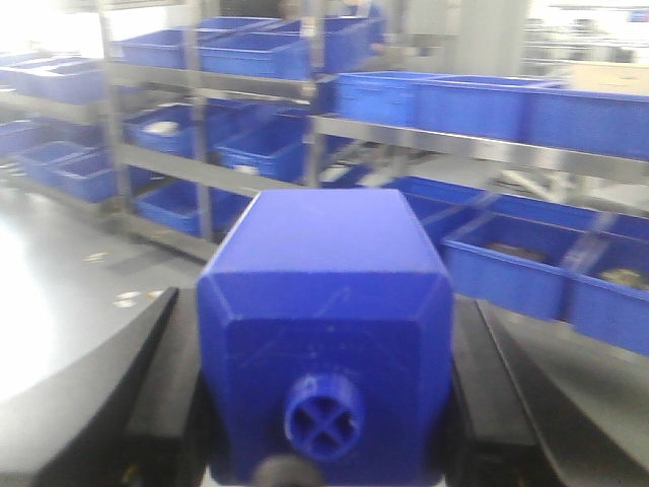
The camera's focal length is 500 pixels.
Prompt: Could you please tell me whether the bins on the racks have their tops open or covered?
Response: Open

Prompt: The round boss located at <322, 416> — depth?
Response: 0.08 metres

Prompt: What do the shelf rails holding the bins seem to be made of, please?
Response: Metal

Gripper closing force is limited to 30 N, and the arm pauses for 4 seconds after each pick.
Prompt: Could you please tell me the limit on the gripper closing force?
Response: 30 N

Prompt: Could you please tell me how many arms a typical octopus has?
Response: Eight

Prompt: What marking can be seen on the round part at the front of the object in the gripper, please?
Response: A cross shape

